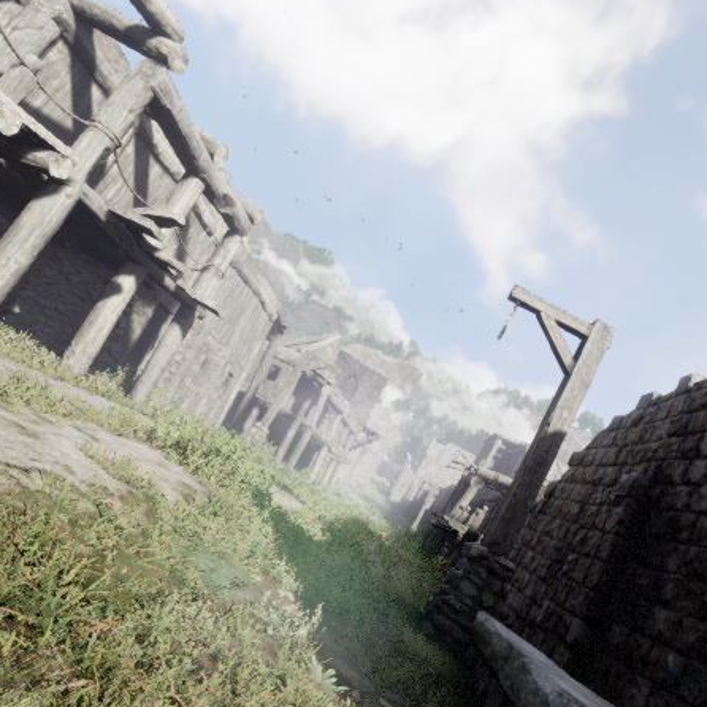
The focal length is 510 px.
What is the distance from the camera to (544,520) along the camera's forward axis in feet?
37.5

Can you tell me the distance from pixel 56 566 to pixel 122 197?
10429 millimetres

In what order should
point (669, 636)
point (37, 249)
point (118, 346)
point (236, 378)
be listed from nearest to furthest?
point (669, 636), point (37, 249), point (118, 346), point (236, 378)

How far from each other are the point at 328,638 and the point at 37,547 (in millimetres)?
2666

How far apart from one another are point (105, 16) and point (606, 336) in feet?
30.1

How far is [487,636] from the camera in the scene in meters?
4.55

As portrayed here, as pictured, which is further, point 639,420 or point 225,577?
point 639,420

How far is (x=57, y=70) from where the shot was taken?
332 inches

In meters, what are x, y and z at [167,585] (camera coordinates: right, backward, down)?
(-1.00, -2.74, 1.24)

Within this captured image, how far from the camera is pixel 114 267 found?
37.2 ft

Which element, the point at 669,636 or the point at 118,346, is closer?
the point at 669,636

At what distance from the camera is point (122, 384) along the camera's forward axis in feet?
40.8

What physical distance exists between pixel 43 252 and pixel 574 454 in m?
12.0

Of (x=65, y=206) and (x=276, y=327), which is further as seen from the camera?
(x=276, y=327)

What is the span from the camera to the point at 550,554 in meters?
10.2

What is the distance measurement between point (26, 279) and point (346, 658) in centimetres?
912

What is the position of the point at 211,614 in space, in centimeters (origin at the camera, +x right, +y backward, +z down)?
(-84, -302, 153)

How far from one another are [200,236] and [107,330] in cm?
633

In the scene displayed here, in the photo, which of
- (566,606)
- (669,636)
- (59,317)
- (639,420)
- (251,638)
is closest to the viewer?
(251,638)

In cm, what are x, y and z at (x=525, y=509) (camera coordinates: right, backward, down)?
(221, -666, 200)

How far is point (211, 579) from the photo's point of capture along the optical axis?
3.42 meters

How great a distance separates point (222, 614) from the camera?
3.07 meters

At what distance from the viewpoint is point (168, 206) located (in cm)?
930
